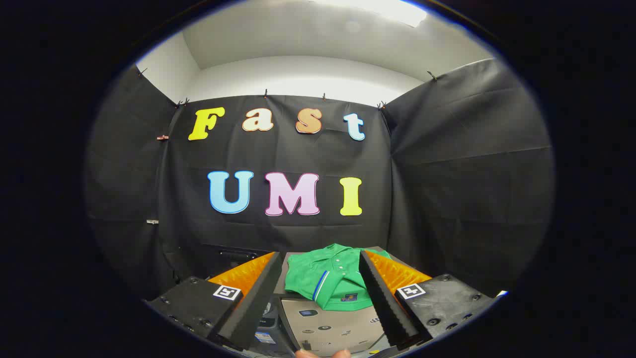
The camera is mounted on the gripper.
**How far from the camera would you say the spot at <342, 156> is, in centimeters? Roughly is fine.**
The spot at <342, 156> sits about 114 cm away.

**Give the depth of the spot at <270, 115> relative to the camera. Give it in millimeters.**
Around 1088 mm.

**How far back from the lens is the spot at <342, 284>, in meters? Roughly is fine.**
About 0.31 m from the camera.

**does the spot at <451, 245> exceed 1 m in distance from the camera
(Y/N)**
N

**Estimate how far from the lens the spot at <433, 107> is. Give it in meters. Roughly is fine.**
0.73 m or so.

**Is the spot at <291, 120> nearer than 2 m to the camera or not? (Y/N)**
Y

